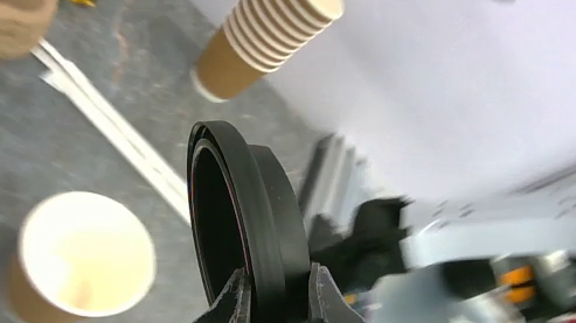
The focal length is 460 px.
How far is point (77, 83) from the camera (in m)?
0.458
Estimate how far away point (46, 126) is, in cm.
42.2
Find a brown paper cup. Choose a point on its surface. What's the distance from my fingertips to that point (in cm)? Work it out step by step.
Where the fingertips would meet: at (282, 276), depth ≈ 14.9 cm
Brown paper cup: at (84, 259), depth ≈ 35.3 cm
Ahead = object depth - fingertip depth = 35.3 - 14.9 = 20.4 cm
Right of the fingertips ≈ -15.5 cm
Down from the fingertips ≈ 1.2 cm
Distance = sqrt(ahead^2 + right^2 + down^2) = sqrt(20.4^2 + (-15.5)^2 + 1.2^2) = 25.6 cm
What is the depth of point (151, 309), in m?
0.422
